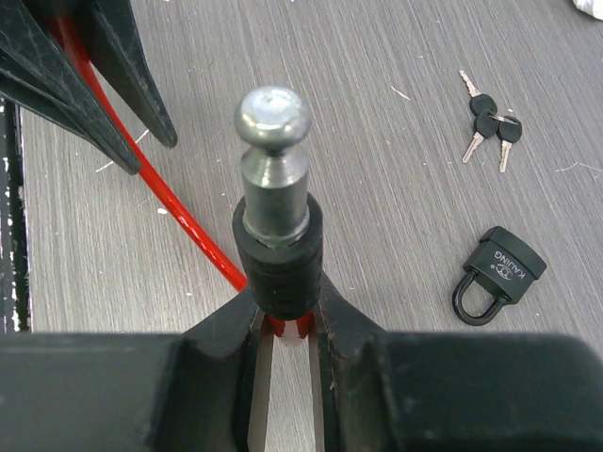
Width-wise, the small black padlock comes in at 5 centimeters.
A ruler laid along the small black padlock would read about 9 centimeters.
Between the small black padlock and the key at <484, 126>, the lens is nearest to the small black padlock.
